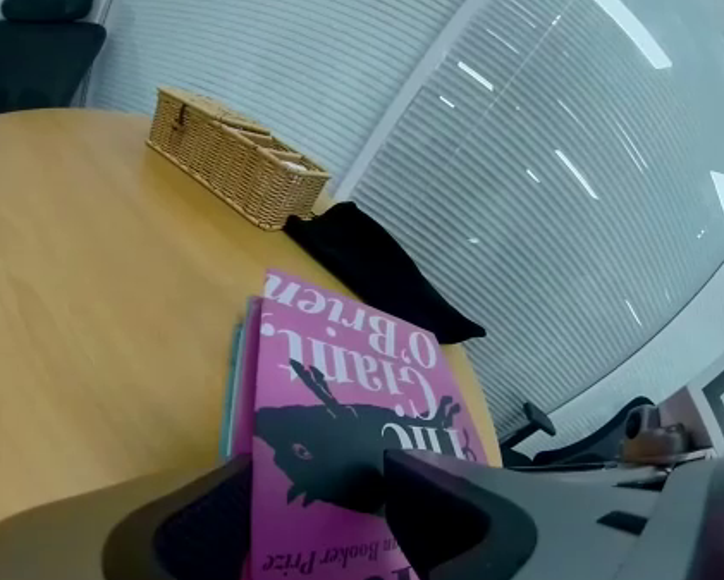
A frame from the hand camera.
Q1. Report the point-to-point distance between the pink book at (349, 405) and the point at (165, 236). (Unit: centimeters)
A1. 23.1 cm

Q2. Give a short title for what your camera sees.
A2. Gripper over a pink book

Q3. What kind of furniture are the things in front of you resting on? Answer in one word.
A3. Table

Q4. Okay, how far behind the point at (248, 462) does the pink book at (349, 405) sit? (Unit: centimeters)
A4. 3.8 cm

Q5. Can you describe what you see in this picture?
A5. My gripper is at a pink book with a dark animal on its cover, with a wicker basket and a black cloth beyond it and window blinds in the background.

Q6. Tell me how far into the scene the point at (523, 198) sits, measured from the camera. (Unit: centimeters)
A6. 60.2 cm

